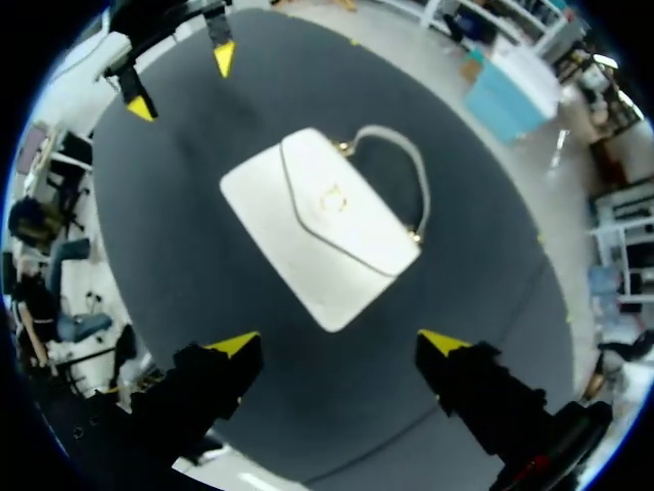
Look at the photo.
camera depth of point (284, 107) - 11.1 in
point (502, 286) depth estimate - 11.0 in
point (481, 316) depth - 10.7 in
